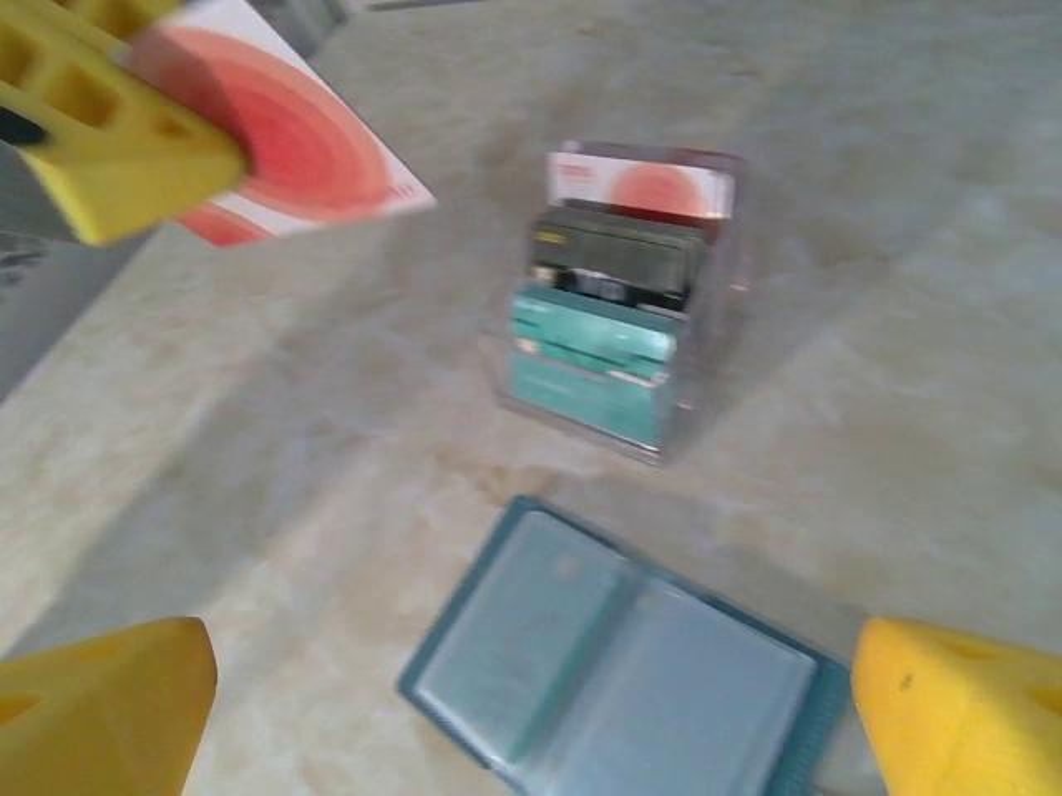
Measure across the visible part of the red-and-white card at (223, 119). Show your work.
Real span ≈ 5.2 cm
Opposite edges: (143, 34), (323, 226)
Span in the image = √((323 - 143)² + (226 - 34)²) = 263 px
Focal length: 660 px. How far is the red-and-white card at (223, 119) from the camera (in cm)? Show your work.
Distance from the camera = focal length · real span / span in the image = 660 · 5.2 / 263 = 13.0 cm
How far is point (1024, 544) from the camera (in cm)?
23.1
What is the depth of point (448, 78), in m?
0.570
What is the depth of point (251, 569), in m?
0.361
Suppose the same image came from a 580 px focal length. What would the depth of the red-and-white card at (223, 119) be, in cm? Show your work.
Distance from the camera = focal length · real span / span in the image = 580 · 5.2 / 263 = 11.5 cm
